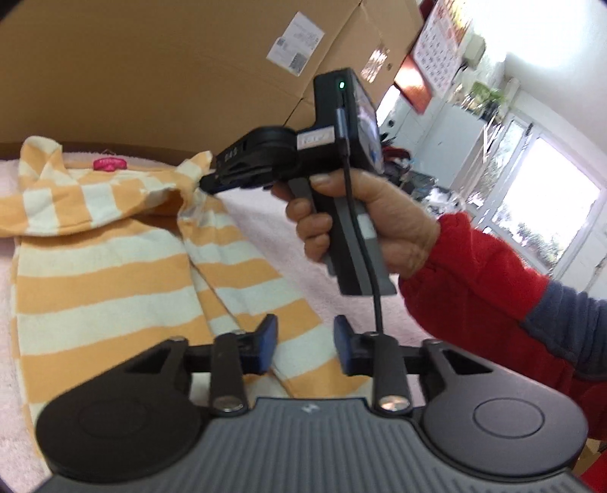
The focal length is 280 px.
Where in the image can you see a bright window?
(550, 197)

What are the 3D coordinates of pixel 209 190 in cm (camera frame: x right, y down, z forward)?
(-9.5, -5.8, 24.8)

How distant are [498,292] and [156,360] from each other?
0.719 feet

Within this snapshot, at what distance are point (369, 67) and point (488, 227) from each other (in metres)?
1.941

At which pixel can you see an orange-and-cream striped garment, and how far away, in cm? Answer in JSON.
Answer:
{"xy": [103, 273], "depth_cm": 13.6}

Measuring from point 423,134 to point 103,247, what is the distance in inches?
46.72

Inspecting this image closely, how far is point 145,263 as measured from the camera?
15.8 cm

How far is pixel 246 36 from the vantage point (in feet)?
0.948

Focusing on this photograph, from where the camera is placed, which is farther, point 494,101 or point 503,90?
point 503,90

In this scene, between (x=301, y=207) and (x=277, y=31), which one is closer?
(x=301, y=207)

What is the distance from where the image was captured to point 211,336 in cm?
14.2

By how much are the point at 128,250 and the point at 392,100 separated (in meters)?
0.846

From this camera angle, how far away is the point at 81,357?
0.093m

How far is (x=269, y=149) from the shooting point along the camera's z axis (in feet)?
0.540

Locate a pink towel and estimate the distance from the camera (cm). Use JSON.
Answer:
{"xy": [266, 212], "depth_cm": 33.8}

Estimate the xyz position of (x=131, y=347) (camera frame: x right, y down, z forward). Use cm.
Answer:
(-8.9, 4.7, 11.4)

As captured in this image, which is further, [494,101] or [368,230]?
[494,101]

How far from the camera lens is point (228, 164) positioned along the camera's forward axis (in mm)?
182

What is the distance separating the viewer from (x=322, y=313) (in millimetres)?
226

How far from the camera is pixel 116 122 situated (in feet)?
0.841
